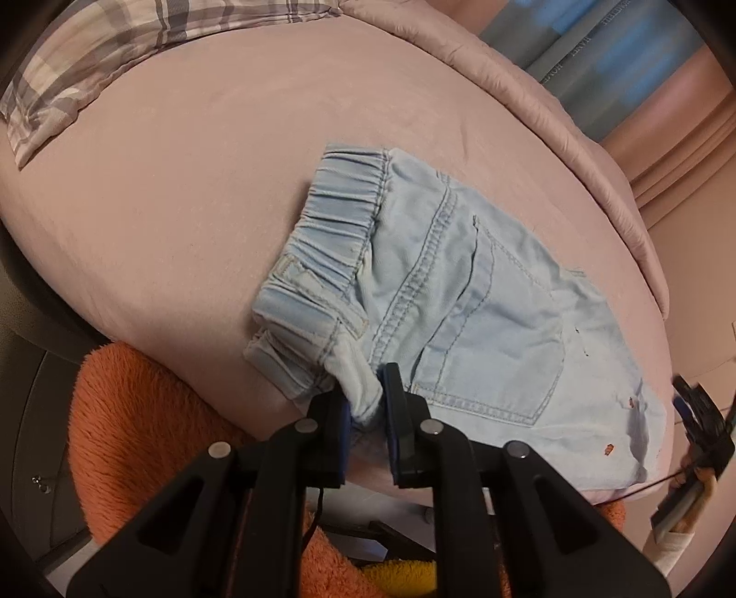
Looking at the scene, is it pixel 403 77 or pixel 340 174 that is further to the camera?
pixel 403 77

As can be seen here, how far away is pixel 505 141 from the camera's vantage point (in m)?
0.357

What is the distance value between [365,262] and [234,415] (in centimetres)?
9.1

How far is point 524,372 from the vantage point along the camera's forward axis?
0.519 feet

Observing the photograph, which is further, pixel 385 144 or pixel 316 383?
pixel 385 144

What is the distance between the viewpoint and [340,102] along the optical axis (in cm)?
21.2

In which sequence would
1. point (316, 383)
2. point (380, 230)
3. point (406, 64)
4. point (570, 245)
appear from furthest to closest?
point (406, 64) > point (570, 245) > point (380, 230) > point (316, 383)

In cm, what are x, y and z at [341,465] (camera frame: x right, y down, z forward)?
(-0.7, 4.2, 6.3)

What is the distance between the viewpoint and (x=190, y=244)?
0.115 m

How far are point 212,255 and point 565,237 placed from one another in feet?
1.292

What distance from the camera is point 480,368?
0.143m

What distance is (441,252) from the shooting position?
13.3cm

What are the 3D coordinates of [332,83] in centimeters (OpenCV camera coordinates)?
(-3.6, -22.3, 22.5)

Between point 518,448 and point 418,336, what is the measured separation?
74mm

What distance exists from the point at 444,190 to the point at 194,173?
0.472 feet

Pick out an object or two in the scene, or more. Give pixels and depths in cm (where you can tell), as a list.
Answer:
- blue curtain [598,60]
- bed [184,207]: 12.0 cm

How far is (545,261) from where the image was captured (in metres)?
0.195

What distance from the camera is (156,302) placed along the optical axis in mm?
100
